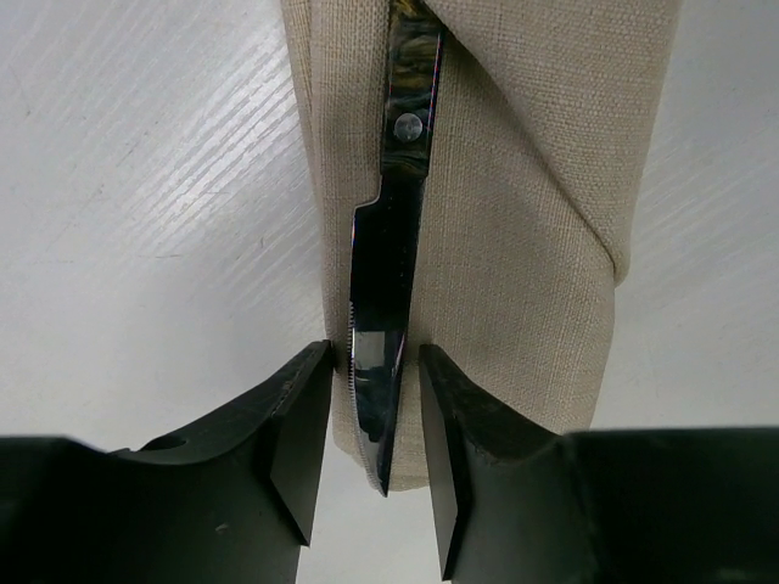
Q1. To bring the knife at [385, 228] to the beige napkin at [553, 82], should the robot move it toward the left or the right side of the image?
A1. right

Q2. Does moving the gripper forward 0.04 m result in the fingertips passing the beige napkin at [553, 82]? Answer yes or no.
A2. yes

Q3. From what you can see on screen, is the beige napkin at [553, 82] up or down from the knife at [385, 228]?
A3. up

